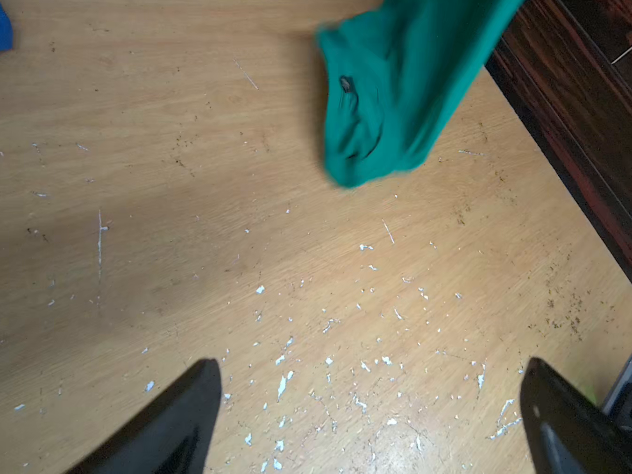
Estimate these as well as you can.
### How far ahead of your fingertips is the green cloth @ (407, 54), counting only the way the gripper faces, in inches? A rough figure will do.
To be level with the green cloth @ (407, 54), the gripper must still advance 13 inches.

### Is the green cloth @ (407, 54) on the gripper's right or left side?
The lateral correction needed for the green cloth @ (407, 54) is to the right.

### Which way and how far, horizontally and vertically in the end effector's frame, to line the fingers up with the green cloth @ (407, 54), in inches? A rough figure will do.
To center the green cloth @ (407, 54) on the tool axis, the gripper moves 3 inches to the right and 2 inches up.

